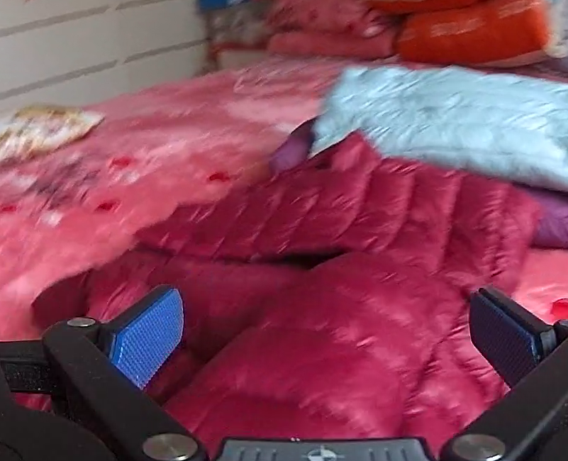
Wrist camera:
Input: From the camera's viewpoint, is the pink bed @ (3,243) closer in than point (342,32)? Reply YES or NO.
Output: YES.
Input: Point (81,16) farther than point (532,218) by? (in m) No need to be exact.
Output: 1.8 m.
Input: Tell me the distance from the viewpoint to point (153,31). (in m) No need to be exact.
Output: 2.6 m.
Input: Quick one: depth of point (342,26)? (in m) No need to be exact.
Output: 1.7 m.
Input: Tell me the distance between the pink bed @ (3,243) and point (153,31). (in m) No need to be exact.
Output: 2.1 m.
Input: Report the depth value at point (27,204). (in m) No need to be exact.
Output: 0.9 m.
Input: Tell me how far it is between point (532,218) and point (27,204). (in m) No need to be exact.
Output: 0.8 m.
